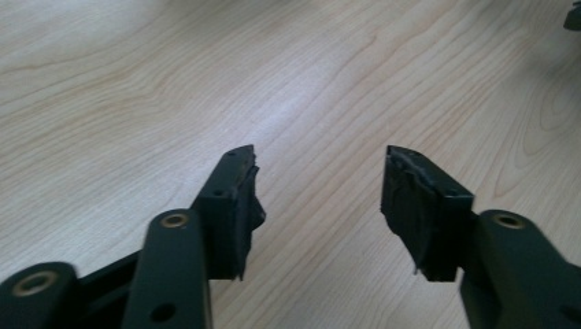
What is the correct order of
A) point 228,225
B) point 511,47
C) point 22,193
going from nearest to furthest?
point 228,225 → point 22,193 → point 511,47

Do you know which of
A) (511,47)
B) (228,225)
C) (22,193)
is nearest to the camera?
(228,225)

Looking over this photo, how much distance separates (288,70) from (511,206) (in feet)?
0.55

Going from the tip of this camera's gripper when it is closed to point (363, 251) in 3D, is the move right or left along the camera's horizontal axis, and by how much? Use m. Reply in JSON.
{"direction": "right", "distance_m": 0.028}

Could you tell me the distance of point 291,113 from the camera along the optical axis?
0.557 feet

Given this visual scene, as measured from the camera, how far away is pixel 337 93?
7.17 inches

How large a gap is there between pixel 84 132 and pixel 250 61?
3.66 inches

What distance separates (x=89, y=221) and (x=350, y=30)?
0.19 meters

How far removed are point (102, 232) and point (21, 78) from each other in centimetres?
8.4

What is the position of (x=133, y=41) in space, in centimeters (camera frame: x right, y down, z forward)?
(-8.5, -6.6, 15.9)

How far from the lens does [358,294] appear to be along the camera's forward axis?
0.15 metres

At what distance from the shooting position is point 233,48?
174mm

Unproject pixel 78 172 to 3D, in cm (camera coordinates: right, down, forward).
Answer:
(-9.6, 0.3, 13.4)

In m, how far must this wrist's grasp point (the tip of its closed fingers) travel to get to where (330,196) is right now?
0.05

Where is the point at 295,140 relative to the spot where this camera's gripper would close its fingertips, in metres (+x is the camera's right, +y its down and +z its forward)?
(-0.007, -0.015, 0.054)

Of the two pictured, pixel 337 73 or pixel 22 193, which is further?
pixel 337 73

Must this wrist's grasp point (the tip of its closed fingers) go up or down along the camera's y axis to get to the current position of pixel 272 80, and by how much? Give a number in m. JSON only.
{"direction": "up", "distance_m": 0.051}

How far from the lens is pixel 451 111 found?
0.20 metres

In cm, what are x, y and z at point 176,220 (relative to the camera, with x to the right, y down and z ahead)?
(-2.7, 1.3, 7.0)

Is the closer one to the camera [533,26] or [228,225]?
[228,225]

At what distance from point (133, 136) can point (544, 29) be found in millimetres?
337

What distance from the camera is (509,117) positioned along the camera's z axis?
215 millimetres

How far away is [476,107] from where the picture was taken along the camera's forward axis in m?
0.21

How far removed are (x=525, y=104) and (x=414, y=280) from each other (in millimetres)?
168

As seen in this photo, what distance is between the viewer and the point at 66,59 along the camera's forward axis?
0.484ft

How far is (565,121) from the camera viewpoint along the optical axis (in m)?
0.23
